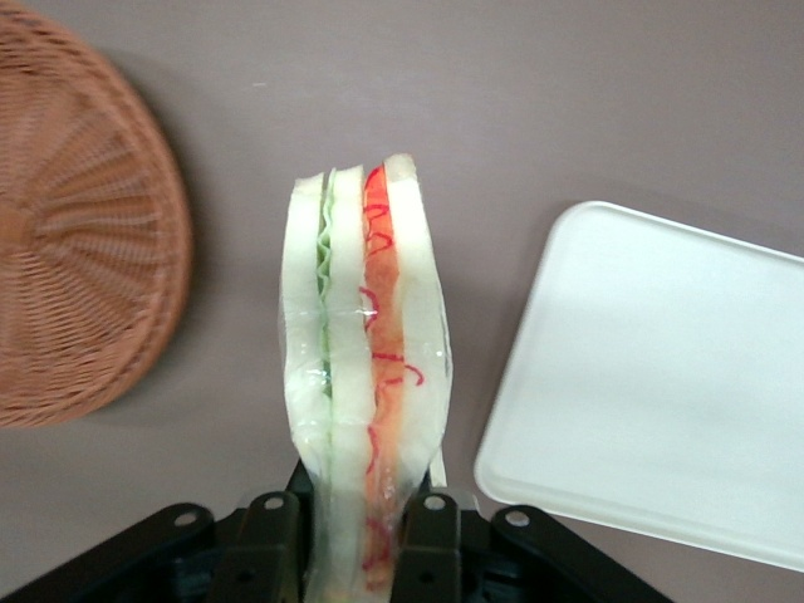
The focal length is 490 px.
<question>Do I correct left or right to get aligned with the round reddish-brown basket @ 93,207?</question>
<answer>left</answer>
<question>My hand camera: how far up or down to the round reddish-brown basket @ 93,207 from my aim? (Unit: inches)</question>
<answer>up by 3.6</answer>
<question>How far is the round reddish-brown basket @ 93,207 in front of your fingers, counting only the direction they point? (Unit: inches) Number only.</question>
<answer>8.5</answer>
